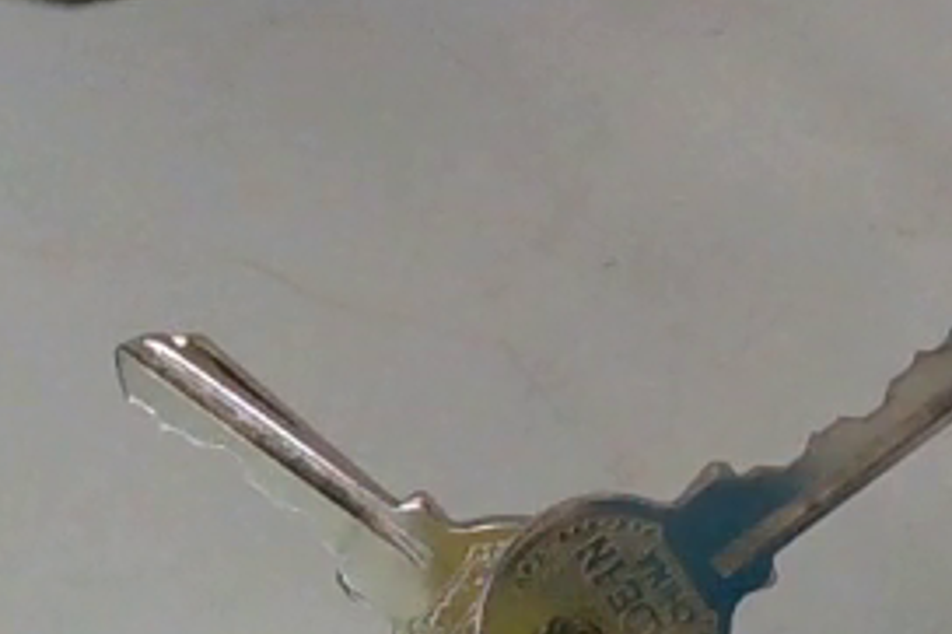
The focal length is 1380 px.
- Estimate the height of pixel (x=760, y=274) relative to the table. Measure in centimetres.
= 0.0
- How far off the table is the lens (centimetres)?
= 17.9
